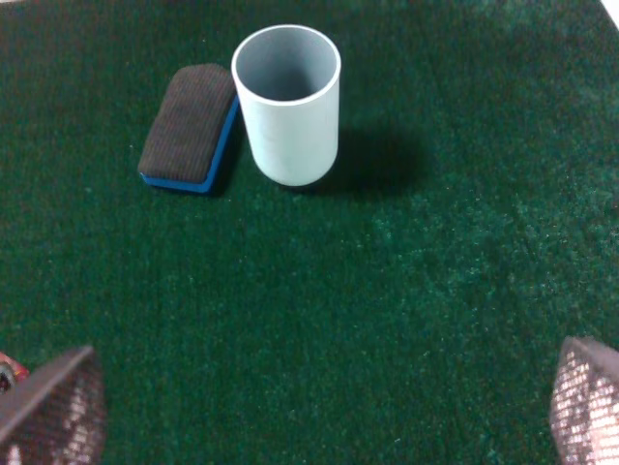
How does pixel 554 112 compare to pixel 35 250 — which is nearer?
pixel 35 250

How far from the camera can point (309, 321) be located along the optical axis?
1.344ft

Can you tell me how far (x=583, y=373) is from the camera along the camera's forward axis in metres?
0.10

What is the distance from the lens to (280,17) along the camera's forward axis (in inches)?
22.03

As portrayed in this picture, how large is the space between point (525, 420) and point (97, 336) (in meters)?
0.29

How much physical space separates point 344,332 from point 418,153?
0.537 feet

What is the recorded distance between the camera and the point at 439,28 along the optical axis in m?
0.55

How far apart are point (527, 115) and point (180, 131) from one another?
0.28 m

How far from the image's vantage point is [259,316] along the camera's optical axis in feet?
1.35

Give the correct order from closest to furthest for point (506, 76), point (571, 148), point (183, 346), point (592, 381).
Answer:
point (592, 381) < point (183, 346) < point (571, 148) < point (506, 76)

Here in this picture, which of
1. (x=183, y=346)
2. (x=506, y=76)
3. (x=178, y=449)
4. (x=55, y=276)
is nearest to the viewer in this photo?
(x=178, y=449)

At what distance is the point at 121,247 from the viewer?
44.1cm

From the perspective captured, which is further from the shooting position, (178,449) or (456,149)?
(456,149)

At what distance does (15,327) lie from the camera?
0.41 metres

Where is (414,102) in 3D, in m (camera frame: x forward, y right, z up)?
(0.504, 0.088, 0.111)

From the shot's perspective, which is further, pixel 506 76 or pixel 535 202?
pixel 506 76

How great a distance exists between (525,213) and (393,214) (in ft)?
0.33

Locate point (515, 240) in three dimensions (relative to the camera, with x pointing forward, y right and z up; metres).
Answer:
(0.437, 0.151, -0.006)

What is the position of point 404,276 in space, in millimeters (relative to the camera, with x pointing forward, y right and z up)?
(425, 67, -32)

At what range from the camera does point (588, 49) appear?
1.744 ft

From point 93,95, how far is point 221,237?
187 mm

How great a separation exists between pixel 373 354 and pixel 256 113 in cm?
17.8

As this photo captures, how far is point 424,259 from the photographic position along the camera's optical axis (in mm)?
431
